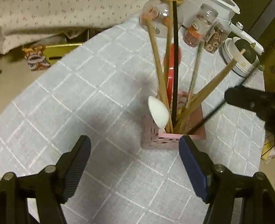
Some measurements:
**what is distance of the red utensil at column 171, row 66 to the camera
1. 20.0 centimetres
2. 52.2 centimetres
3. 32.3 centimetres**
1

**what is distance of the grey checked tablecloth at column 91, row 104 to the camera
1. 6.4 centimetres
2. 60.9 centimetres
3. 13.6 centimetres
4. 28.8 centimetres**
4

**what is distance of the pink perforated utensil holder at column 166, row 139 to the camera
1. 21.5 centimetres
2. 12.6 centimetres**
1

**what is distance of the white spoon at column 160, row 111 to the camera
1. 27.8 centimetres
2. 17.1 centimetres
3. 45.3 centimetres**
2

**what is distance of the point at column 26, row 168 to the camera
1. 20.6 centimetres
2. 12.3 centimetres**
1

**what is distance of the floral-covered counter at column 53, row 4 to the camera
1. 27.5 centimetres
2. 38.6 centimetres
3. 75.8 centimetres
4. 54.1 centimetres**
2

